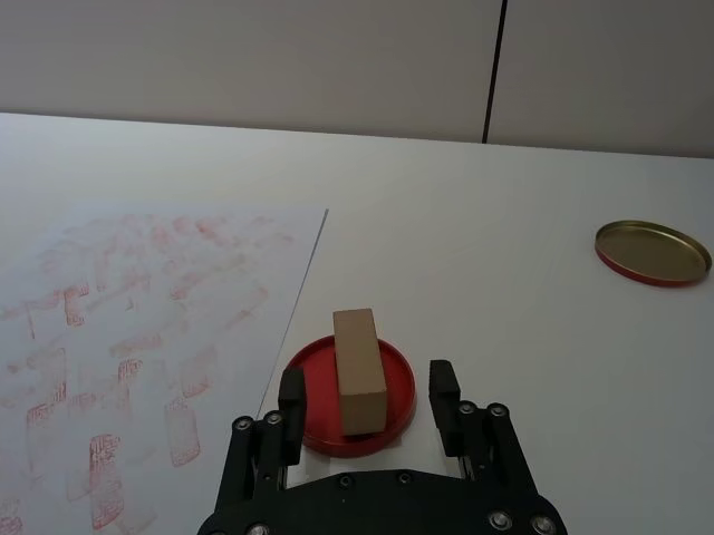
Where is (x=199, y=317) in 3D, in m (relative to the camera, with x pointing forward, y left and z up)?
(0.259, 0.092, -0.029)

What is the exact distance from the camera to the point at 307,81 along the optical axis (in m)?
0.436

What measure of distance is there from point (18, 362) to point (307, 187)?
0.758 ft

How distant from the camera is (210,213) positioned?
348 millimetres

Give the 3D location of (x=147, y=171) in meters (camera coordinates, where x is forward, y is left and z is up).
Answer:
(0.407, 0.194, 0.090)

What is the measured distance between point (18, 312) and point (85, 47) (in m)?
0.339

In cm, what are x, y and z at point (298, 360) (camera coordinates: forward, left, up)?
(22.2, 2.9, -4.7)

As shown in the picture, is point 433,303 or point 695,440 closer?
point 695,440

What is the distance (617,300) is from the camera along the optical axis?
25.9 cm

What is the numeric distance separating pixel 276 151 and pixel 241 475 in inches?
13.94

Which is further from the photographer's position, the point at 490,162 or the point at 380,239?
the point at 490,162

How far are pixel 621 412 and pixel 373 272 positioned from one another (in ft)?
0.507

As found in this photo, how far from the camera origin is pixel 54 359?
0.774ft

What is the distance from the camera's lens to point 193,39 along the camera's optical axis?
17.05 inches

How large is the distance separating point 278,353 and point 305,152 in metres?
0.249

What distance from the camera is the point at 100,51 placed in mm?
463

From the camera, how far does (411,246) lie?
1.005 ft

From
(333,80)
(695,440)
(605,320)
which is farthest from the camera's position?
(333,80)

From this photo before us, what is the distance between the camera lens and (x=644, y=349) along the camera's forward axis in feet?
0.757

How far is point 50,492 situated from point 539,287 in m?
0.269

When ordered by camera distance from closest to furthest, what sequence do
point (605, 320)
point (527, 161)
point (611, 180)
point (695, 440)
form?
point (695, 440)
point (605, 320)
point (611, 180)
point (527, 161)

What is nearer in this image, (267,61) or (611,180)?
(611,180)

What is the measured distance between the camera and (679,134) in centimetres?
39.1
